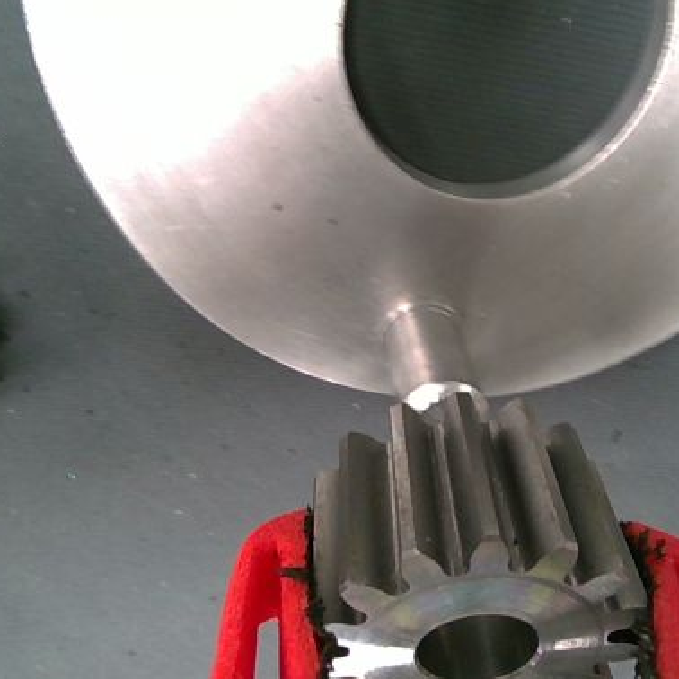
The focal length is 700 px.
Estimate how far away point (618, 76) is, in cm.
11.9
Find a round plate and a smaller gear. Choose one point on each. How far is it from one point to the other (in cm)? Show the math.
Round plate: pixel (220, 200), depth ≈ 11.6 cm
Smaller gear: pixel (476, 590), depth ≈ 7.9 cm
Offset in the image plane ≈ 6.5 cm
Depth offset = 11.6 - 7.9 = 3.7 cm
Total distance = √(offset in the image plane² + depth offset²) = √(6.5² + 3.7²) = 7.5 cm
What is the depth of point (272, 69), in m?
0.105
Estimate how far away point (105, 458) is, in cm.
15.6
